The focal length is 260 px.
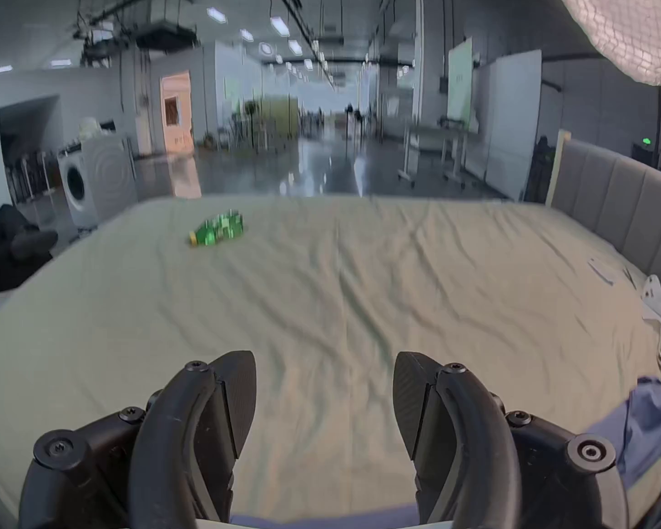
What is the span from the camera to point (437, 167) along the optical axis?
399.3 cm

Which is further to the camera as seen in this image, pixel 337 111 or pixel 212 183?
pixel 337 111

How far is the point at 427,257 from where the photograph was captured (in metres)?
0.593

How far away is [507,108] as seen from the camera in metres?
2.306

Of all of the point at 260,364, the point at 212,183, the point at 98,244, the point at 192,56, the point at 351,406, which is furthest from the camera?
the point at 192,56

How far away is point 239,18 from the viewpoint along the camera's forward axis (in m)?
4.309

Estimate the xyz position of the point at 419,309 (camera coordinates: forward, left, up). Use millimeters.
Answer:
(441, -157, -81)

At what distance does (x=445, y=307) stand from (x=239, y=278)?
403mm

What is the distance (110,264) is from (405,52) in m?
7.646

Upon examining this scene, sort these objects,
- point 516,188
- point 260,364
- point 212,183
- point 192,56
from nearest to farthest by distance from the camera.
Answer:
point 260,364 < point 516,188 < point 212,183 < point 192,56

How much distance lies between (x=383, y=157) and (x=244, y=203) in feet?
13.794

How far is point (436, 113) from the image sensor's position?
15.415ft

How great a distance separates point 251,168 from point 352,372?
408.6 centimetres

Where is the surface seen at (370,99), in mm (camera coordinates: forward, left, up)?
(5812, -1090, 4282)

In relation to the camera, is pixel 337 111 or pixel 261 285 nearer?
pixel 261 285

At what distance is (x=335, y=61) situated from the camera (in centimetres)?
544.5

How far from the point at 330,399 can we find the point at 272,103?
22.928 ft

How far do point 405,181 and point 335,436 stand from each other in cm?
325.6

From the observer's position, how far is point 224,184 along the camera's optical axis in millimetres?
3088

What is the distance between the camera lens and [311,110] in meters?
6.025

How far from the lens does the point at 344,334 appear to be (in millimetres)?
394

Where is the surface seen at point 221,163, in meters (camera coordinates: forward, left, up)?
(4.279, 2.023, 1.846)

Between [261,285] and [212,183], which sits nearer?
[261,285]
